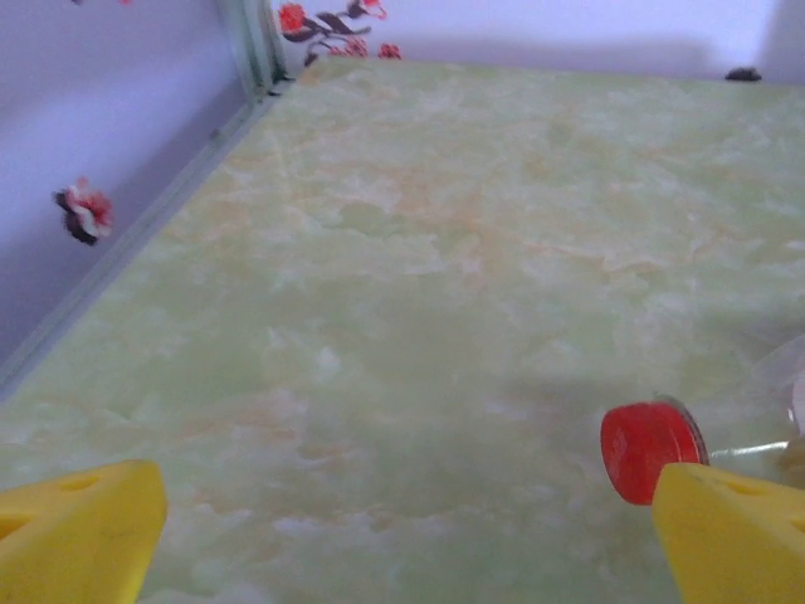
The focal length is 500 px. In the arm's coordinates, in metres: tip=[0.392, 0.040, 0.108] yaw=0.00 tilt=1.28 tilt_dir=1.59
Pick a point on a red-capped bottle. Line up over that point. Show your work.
Red-capped bottle: pixel (745, 430)
Where the gripper would land: (419, 583)
Error right in the picture ~ 0.124 m
Error up in the picture ~ 0.052 m
Picture right, in the arm's axes = (cos(yaw), sin(yaw)) = (cos(0.00), sin(0.00)) = (1.000, 0.000)
Picture up, in the arm's axes = (-sin(yaw), cos(yaw)) = (0.000, 1.000)
Move = error right * picture right + error up * picture up = 0.124 * (1.000, 0.000) + 0.052 * (0.000, 1.000) = (0.124, 0.052) m
New position = tip + move = (0.392, 0.040) + (0.124, 0.052) = (0.516, 0.092) m
Length of the move = sqrt(0.124**2 + 0.052**2) = 0.134 m
Lined up already (within 0.02 m)? 0.134 >= 0.02, so no
